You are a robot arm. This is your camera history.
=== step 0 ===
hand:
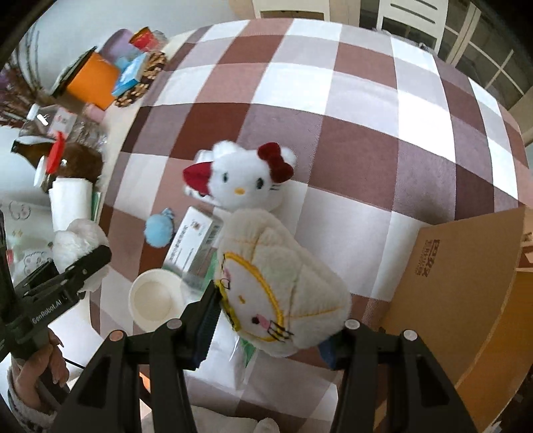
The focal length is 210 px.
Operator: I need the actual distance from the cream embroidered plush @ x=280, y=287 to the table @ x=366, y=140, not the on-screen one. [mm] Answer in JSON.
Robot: {"answer_mm": 232}
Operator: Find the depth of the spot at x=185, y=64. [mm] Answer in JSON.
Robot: {"answer_mm": 257}
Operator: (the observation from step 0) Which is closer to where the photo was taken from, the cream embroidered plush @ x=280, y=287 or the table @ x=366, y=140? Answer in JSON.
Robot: {"answer": "cream embroidered plush"}
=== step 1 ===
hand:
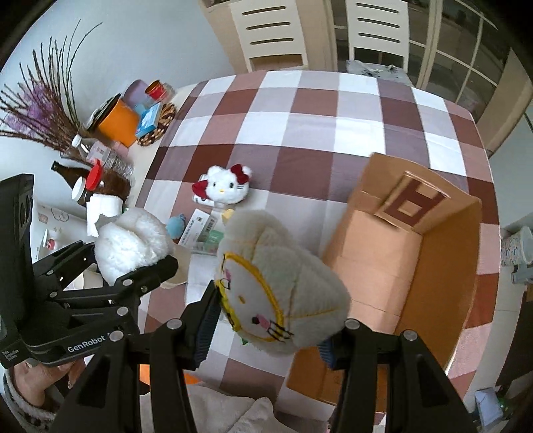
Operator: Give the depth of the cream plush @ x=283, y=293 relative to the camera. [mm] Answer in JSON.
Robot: {"answer_mm": 76}
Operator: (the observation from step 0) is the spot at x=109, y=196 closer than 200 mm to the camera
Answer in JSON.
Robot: {"answer": false}
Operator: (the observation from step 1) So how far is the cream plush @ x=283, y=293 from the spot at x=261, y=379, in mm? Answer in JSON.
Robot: {"answer_mm": 307}
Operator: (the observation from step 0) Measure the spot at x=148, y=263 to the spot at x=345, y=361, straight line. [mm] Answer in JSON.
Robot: {"answer_mm": 266}
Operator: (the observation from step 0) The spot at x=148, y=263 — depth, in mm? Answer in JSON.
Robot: {"answer_mm": 247}
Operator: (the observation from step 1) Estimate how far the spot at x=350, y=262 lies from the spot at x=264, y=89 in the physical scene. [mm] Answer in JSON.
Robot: {"answer_mm": 419}
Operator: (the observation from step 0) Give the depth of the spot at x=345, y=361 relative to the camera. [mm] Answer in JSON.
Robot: {"answer_mm": 64}
